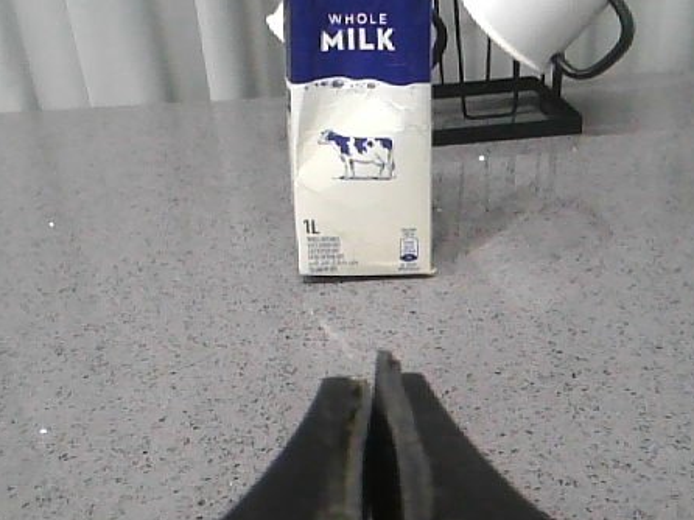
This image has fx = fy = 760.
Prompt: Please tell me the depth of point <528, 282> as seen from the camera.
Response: 0.413 m

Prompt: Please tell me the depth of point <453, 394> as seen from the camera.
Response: 0.335 m

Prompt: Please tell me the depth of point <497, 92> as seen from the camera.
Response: 0.713 m

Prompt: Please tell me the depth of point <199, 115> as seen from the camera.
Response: 0.722 m

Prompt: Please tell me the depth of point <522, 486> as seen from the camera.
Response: 0.285 m

